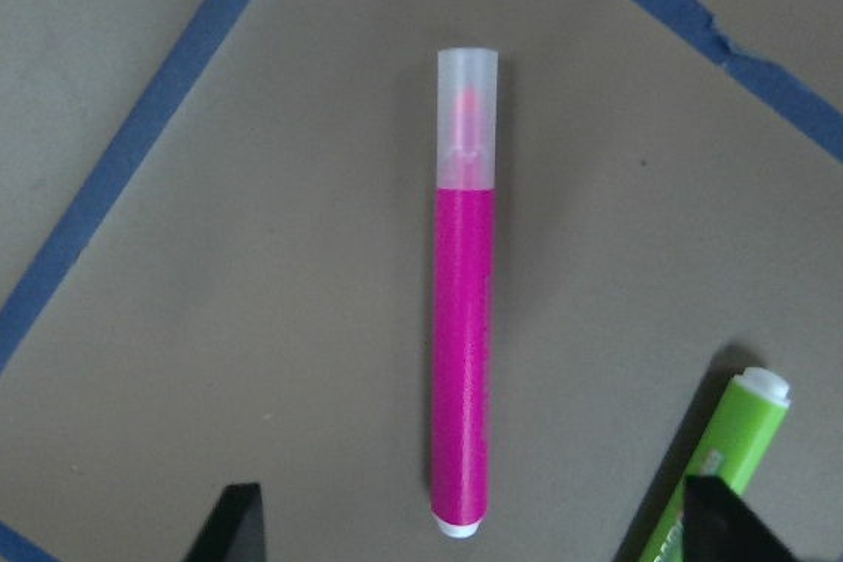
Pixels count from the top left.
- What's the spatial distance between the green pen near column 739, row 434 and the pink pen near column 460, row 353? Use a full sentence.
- The green pen near column 739, row 434 and the pink pen near column 460, row 353 sit about 7.8 centimetres from each other.
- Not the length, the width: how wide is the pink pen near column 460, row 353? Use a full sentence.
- The pink pen near column 460, row 353 is roughly 1.6 centimetres across.
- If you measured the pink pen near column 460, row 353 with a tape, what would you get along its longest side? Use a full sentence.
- The true length of the pink pen near column 460, row 353, not its pixel size, is 13.4 centimetres.
